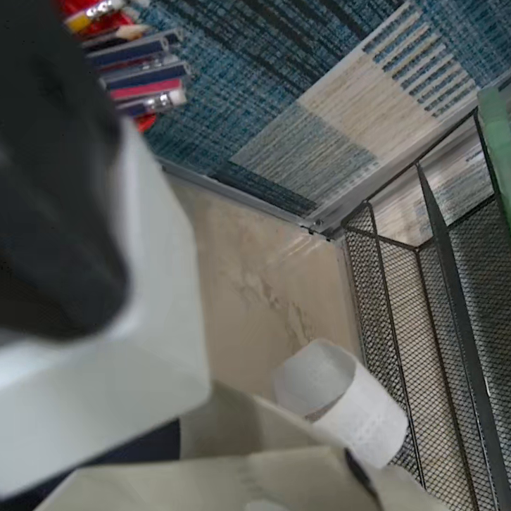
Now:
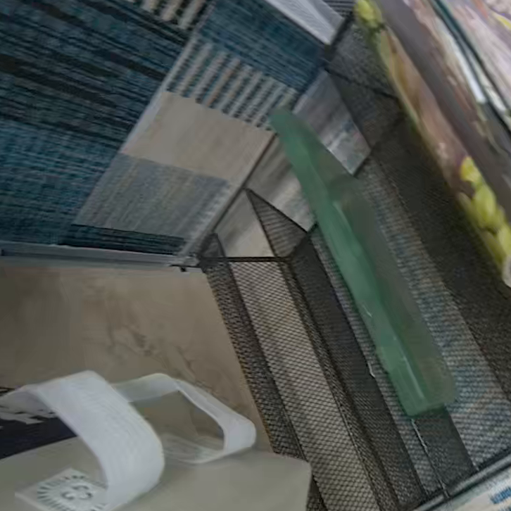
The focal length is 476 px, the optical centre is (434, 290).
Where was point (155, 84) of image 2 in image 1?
[355, 41]
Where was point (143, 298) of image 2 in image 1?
[276, 250]
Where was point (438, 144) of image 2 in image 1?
out of view
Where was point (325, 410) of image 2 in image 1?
[424, 416]
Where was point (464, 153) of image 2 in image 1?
out of view
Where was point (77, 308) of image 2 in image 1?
[221, 242]
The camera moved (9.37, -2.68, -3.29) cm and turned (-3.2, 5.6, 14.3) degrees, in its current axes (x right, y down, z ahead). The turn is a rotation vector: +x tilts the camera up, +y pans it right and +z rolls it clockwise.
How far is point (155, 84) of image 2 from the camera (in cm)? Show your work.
Same point in image 1: (355, 41)
Lens distortion: small, but non-square pixels can throw off triangulation
Depth ≈ 44.4 cm
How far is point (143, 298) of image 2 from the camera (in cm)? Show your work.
Same point in image 1: (276, 250)
Lens distortion: small
Corrected for the turn = (276, 250) rotated by (3.2, -5.6, -14.3) degrees = (213, 269)
Shift in x = 213 - 143 = 70 px
Pixels from centre = 213 - 434 = -221 px
Depth = (focal length × move right - pixels from centre × move ahead) / shift = (476 × 9.37 - (-221) × (-3.29)) / 70 = (4460.12 - 727.09) / 70 = 3733.03 / 70 = 53.3 cm
